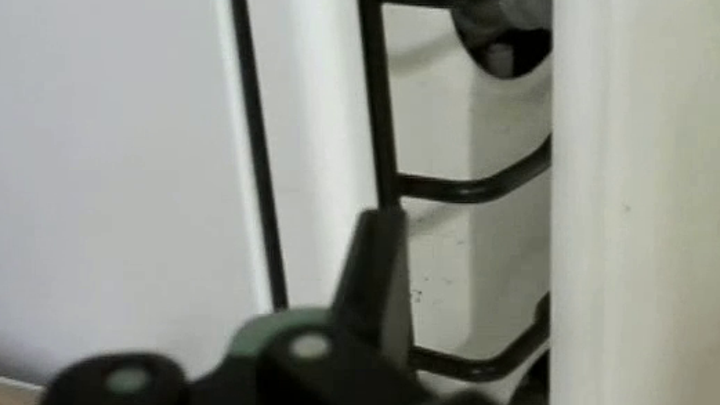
<question>how far away is point column 340, row 58 from the camera in this shot
In centimeters, please.</question>
<answer>27.2</answer>
<question>how much farther is point column 494, row 221 compared to point column 181, row 246
In centimeters, please.</question>
<answer>7.4</answer>
<question>Quick one: depth of point column 371, row 350 in centimeters?</question>
<answer>11.7</answer>
<question>Measure the straight-line distance from point column 494, row 221 to point column 427, row 114. In centimeters, please.</question>
<answer>6.7</answer>
